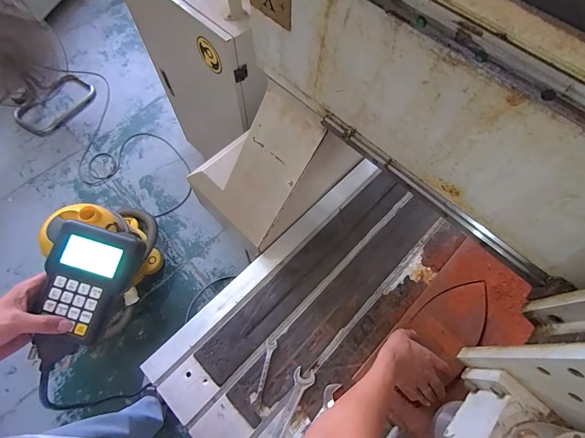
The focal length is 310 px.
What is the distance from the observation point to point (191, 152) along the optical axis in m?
1.784

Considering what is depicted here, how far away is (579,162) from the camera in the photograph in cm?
27.1

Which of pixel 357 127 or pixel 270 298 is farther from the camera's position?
pixel 270 298

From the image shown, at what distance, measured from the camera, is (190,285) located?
143.2cm

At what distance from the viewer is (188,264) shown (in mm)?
1468

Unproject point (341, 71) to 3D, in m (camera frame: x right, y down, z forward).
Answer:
(0.064, -0.191, 0.401)

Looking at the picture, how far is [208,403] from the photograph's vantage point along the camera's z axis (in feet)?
1.970

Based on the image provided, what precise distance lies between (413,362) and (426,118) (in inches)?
16.10

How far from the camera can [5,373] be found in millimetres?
1266

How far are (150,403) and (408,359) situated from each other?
994 millimetres

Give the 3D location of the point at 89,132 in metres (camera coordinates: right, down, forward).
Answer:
(-1.183, -0.505, 1.799)

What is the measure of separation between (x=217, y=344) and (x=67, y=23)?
2587mm

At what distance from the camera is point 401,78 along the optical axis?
34.4cm

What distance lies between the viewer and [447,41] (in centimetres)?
26.7

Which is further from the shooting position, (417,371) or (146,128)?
(146,128)

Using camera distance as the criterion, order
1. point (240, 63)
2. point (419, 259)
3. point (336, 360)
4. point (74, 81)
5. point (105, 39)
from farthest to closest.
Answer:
point (105, 39) > point (74, 81) > point (240, 63) > point (419, 259) > point (336, 360)

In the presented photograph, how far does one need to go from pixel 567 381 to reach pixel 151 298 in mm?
1439

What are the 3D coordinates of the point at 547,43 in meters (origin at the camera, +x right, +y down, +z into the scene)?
(0.195, -0.134, 0.236)

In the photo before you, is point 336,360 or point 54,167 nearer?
point 336,360

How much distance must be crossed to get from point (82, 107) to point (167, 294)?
1.284m

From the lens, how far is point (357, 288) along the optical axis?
2.289 ft

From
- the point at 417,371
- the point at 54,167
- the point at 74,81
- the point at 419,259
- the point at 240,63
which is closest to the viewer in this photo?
the point at 417,371

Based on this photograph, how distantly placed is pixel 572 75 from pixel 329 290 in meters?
0.548
